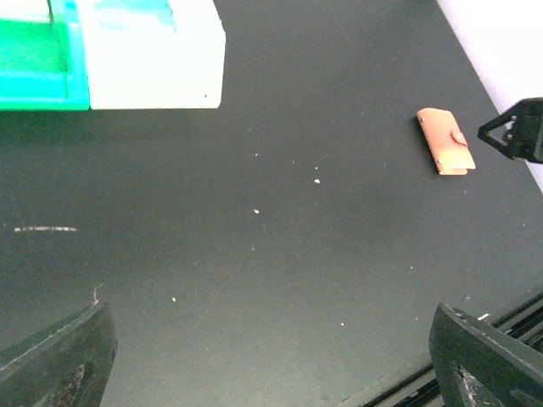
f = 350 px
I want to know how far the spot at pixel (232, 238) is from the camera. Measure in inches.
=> Somewhere near 13.2 inches.
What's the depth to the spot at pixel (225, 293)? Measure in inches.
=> 12.3 inches from the camera.
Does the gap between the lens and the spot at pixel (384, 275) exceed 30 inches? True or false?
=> False.
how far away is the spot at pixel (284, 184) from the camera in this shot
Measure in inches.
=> Its depth is about 15.1 inches.
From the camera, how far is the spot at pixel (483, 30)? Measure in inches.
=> Maybe 29.0 inches.
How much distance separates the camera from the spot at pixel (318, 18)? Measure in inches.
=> Its depth is about 20.8 inches.
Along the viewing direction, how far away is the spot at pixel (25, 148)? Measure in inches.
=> The camera is 11.2 inches from the spot at pixel (25, 148).
